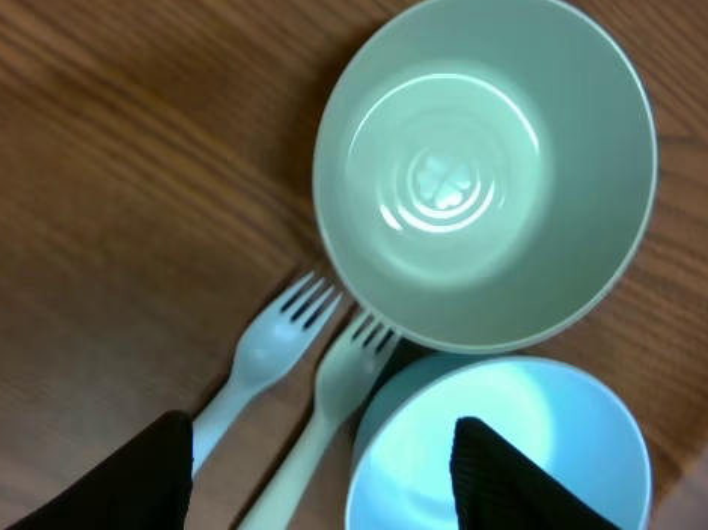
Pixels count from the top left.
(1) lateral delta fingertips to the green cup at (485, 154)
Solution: right 6.8 centimetres
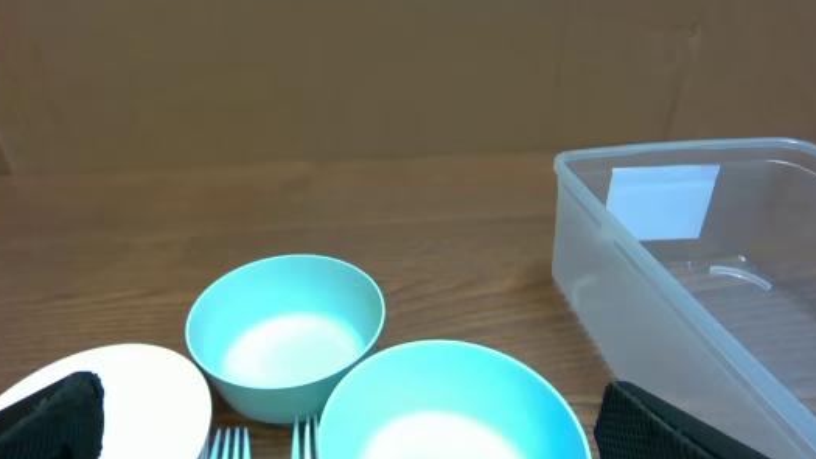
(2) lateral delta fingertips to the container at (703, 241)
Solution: right 27.4 centimetres
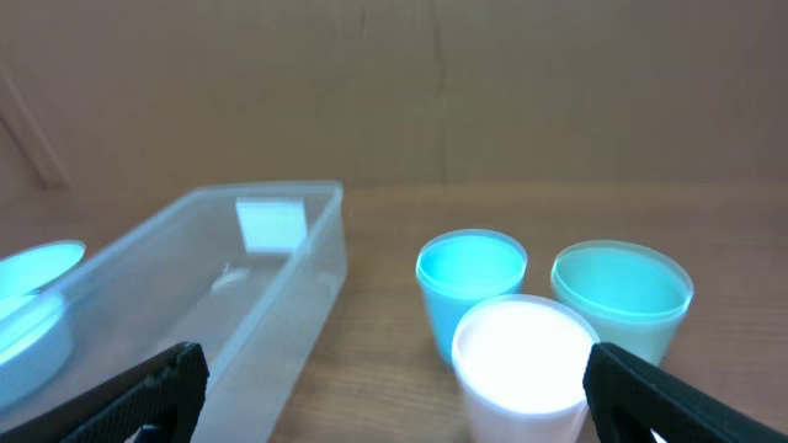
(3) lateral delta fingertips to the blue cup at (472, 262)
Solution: right 6.5 centimetres
